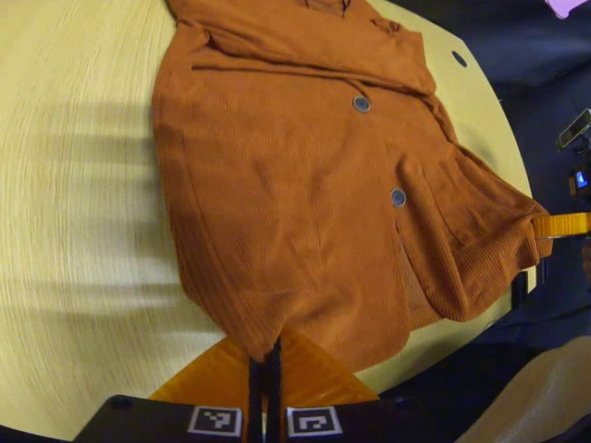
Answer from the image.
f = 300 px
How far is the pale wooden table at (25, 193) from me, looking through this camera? 178 millimeters
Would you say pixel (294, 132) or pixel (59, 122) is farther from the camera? pixel (294, 132)
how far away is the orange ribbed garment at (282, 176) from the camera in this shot 290 millimeters
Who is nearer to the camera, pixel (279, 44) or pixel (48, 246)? pixel (48, 246)
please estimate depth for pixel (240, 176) 266 millimeters
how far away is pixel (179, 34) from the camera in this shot 261 millimeters
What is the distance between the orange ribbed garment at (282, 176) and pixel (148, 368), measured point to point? 245 millimeters
